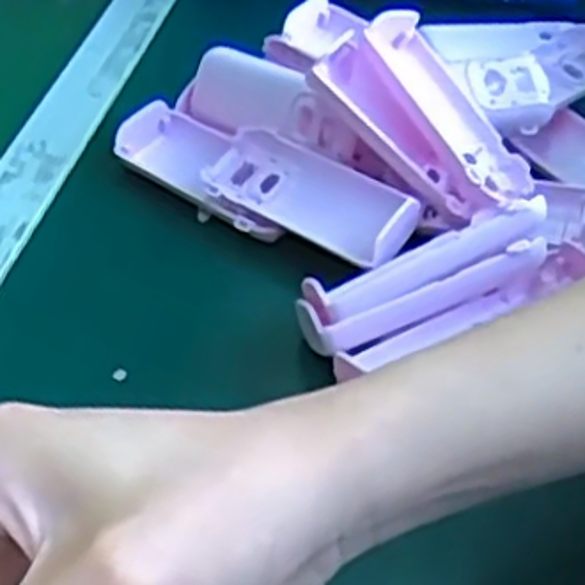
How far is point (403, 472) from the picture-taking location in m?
0.282

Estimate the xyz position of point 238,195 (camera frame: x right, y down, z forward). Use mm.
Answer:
(-26, -47, 506)

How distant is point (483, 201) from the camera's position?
1.547ft

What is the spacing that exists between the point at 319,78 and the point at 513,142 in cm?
10.7

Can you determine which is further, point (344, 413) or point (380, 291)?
point (380, 291)

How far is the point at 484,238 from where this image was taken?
0.433 meters

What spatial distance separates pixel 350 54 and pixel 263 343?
0.147 metres

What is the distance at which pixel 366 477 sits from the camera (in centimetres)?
27.8

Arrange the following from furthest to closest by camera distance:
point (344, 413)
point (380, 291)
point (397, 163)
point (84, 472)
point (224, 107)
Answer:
point (224, 107), point (397, 163), point (380, 291), point (344, 413), point (84, 472)

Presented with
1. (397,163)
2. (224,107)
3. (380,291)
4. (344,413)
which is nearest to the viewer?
(344,413)

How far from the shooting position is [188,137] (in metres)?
0.553

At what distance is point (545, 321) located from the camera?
0.307m

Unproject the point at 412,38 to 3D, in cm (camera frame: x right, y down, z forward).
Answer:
(5.9, -12.6, 51.1)

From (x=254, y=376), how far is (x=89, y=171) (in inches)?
5.26

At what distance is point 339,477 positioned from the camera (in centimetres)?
27.3

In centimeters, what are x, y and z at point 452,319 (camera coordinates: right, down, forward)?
(6.6, 1.1, 43.7)

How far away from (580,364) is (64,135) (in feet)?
1.169

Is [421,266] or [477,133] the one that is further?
[477,133]

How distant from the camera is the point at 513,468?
0.299 m

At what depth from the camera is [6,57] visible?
1.192 meters

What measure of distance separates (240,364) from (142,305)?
0.061m

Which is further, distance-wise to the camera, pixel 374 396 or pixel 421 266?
pixel 421 266

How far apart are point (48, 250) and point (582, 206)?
0.271 m
